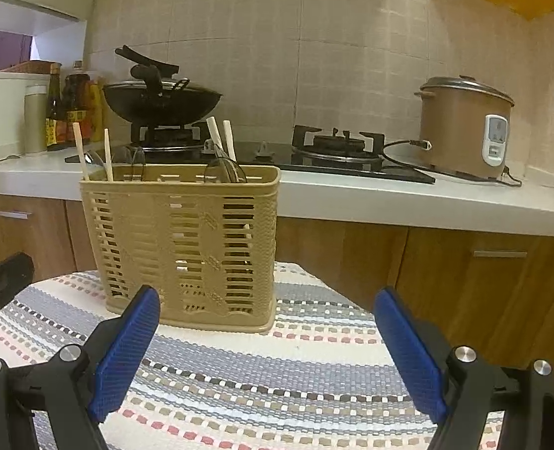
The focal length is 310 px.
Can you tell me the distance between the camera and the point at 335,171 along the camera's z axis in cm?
50.0

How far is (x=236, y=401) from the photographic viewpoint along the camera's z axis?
8.07 inches

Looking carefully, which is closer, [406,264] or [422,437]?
[422,437]

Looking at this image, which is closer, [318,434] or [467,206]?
[318,434]

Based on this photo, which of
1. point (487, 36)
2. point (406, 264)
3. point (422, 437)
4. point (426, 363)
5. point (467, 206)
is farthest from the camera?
point (487, 36)

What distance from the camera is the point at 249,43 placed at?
877mm

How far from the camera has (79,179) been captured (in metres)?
0.433

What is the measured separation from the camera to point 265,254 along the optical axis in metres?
0.256

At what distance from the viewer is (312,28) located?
84.7 centimetres

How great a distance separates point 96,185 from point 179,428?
211 mm

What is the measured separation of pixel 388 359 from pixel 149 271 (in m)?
0.232

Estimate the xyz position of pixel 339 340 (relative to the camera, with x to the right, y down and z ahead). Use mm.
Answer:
(59, 110, 271)

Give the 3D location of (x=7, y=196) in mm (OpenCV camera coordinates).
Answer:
(-577, -53, 464)

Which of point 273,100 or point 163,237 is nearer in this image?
point 163,237

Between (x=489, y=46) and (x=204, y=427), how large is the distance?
133.1 cm

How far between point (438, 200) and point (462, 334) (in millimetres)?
319

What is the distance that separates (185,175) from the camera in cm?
30.3

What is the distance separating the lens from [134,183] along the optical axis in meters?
0.230

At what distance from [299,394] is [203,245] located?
145 millimetres

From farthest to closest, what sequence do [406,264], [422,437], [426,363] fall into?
[406,264]
[422,437]
[426,363]

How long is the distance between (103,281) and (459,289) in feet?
1.836

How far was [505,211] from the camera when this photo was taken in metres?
0.410

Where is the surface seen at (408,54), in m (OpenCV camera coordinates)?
(0.452, -0.571, 0.853)
